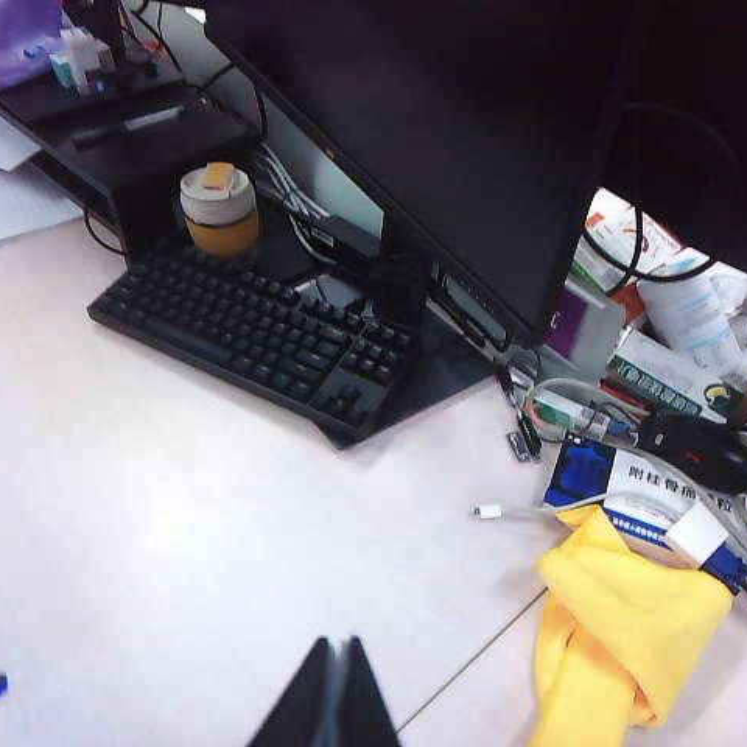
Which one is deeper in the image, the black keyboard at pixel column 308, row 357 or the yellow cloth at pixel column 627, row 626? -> The black keyboard.
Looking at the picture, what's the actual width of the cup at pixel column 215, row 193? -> ~3.1 inches.
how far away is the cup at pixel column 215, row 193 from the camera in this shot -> ~31.7 inches.
